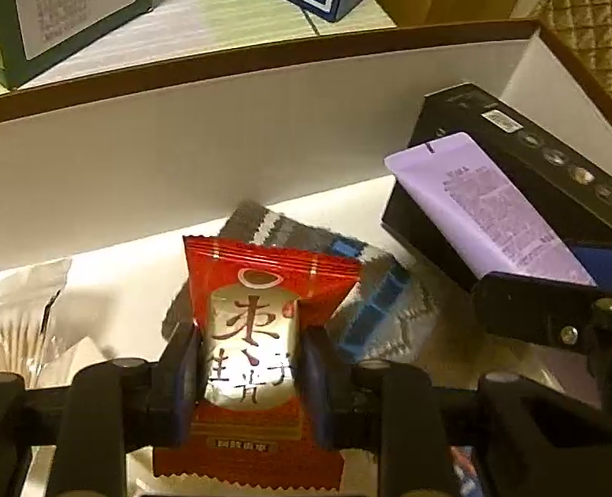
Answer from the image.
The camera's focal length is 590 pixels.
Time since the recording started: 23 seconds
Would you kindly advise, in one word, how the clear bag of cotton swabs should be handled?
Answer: Gently
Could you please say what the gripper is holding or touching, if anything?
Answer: A red and gold snack packet
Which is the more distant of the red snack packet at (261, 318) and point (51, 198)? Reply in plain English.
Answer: Of the red snack packet at (261, 318) and point (51, 198), the one sitting further away is point (51, 198).
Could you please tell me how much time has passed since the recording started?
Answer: 23 seconds have passed since the recording started.
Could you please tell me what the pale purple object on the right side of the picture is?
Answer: It is a squeeze tube with small printed text on it.
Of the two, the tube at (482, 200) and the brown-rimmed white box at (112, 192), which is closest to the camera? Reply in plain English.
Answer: Of the two, the tube at (482, 200) and the brown-rimmed white box at (112, 192), the one nearest the camera is the tube.
